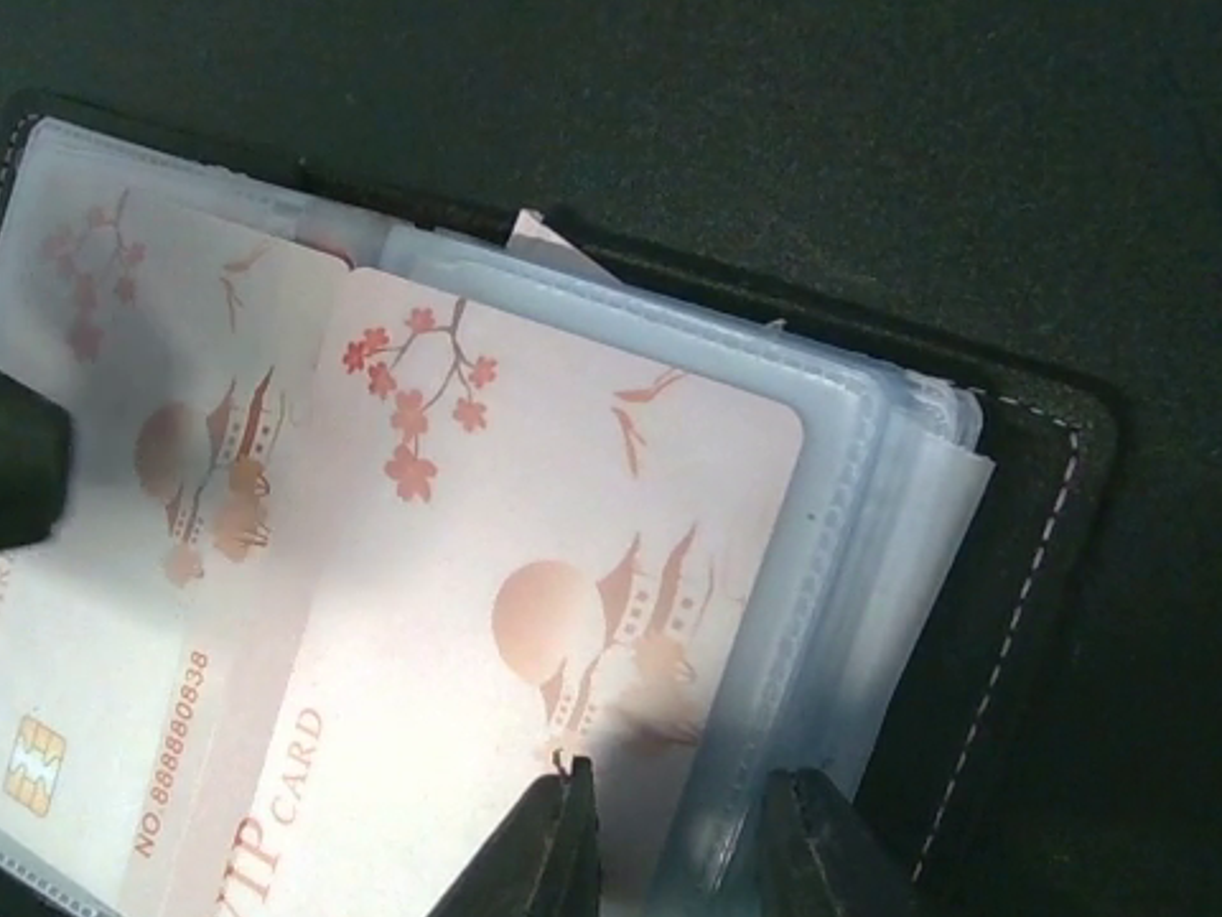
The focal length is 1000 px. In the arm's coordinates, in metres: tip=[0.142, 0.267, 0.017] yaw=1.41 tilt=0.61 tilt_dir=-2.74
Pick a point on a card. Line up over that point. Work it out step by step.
Card: pixel (540, 508)
Spot straight below the gripper: (680, 826)
Error right in the image ≈ -0.014 m
Error up in the image ≈ 0.030 m
Image right, in the arm's axes = (cos(yaw), sin(yaw)) = (cos(1.41), sin(1.41)) = (0.160, 0.987)
Image up, in the arm's axes = (-sin(yaw), cos(yaw)) = (-0.987, 0.160)
Move = error right * image right + error up * image up = -0.014 * (0.160, 0.987) + 0.030 * (-0.987, 0.160) = (-0.032, -0.009) m
Target = tip + move = (0.142, 0.267) + (-0.032, -0.009) = (0.110, 0.258) m
Distance to move = sqrt((-0.032)^2 + (-0.009)^2) = 0.033 m
Already lined up (within 0.02 m)? 0.033 >= 0.02, so no
